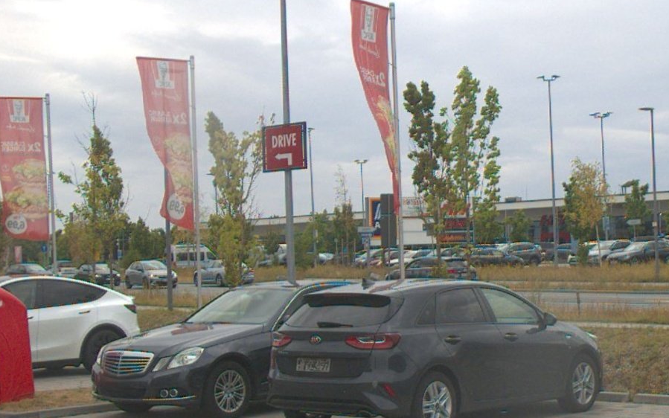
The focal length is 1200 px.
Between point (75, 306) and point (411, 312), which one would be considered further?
point (75, 306)

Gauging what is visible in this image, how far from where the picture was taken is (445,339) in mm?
11280

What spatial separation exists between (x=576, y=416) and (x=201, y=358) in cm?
408

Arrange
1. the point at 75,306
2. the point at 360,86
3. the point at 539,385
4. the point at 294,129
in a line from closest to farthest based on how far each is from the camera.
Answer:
the point at 539,385 → the point at 294,129 → the point at 75,306 → the point at 360,86

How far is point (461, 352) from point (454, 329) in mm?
226

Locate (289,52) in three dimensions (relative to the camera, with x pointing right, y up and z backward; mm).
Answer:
(-670, 2237, -18250)

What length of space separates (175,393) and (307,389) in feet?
7.39

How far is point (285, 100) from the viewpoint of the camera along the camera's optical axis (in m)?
18.1

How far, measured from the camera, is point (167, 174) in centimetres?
2862

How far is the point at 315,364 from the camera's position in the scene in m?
11.4

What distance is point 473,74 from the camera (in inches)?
816

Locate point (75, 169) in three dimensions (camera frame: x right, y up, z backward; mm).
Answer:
(-6639, 947, -31585)

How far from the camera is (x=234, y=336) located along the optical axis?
13.4 meters

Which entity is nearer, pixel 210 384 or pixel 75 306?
pixel 210 384

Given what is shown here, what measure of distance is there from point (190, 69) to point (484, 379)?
63.9 feet

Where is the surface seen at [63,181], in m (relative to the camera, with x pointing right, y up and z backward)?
(-6.87, 0.66, -31.23)

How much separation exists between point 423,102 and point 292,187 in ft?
51.9

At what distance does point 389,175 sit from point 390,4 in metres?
3.61

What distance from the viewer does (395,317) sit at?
1107 cm

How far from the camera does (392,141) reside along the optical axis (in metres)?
23.0

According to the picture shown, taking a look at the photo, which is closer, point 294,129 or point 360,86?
point 294,129

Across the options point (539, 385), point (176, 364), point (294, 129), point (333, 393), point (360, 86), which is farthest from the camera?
point (360, 86)

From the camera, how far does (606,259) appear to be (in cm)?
5587
